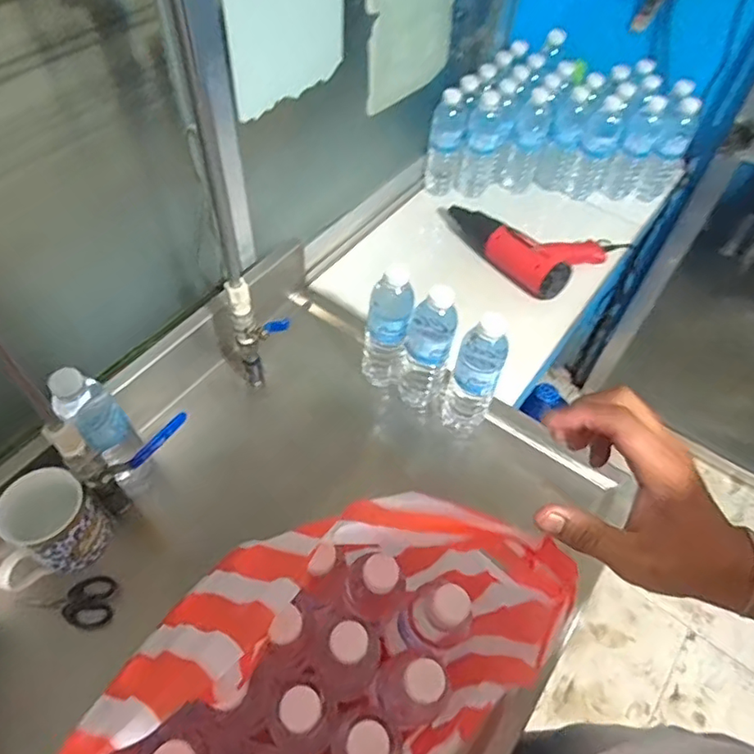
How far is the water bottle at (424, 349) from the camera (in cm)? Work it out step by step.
Endpoints: (445, 286), (410, 408)
True size ≈ 17.4 cm
Size in the image = √((445 - 410)² + (408 - 286)²) = 127 px
Focal length ≈ 570 px
Depth = focal length · true size / size in the image = 570 · 17.4 / 127 = 78.1 cm
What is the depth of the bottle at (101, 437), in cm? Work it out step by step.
Endpoints: (48, 376), (147, 486)
True size ≈ 17.7 cm
Size in the image = √((147 - 48)² + (486 - 376)²) = 148 px
Depth = focal length · true size / size in the image = 570 · 17.7 / 148 = 68.2 cm
